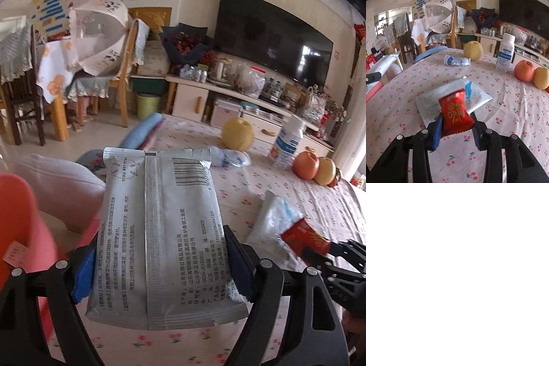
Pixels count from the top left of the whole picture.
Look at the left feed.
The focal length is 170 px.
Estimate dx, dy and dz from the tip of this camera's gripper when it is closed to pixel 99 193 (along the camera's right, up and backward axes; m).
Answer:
(-0.109, 0.021, -0.106)

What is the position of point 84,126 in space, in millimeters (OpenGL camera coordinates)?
(-837, 495, -1260)

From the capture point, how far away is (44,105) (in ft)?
2.85

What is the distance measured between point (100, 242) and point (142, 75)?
1.49 metres

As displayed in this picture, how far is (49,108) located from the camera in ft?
2.99

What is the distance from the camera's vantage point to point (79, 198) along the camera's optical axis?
0.23 metres

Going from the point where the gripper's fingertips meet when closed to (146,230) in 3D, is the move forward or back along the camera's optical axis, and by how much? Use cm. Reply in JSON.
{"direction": "back", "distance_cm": 3.5}

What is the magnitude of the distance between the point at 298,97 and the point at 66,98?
2021mm

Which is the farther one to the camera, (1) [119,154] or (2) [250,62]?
(2) [250,62]

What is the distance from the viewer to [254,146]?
44.4cm

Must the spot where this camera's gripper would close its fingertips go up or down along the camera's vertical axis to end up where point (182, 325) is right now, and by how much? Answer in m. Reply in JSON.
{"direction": "down", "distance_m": 0.036}

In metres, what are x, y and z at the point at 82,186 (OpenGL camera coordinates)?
(-0.151, -0.005, -0.230)

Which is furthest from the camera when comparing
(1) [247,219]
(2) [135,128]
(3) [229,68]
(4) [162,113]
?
(4) [162,113]

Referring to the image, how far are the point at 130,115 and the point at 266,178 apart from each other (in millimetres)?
1455

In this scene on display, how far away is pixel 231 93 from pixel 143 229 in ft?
4.46

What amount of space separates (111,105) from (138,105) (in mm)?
401

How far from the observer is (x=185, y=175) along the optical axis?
123mm

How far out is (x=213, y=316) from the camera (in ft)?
0.23

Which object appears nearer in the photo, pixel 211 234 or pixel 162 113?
pixel 211 234

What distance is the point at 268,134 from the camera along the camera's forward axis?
1.32 meters

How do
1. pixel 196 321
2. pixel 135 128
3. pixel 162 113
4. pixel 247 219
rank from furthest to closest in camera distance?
pixel 162 113, pixel 135 128, pixel 247 219, pixel 196 321

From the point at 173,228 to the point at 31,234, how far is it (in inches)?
5.01

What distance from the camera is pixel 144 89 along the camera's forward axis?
129.0cm

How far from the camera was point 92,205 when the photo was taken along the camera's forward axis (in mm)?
234

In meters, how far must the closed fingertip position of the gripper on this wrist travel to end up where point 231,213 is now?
0.15

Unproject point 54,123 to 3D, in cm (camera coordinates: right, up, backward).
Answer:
(-91.7, 44.1, -94.8)
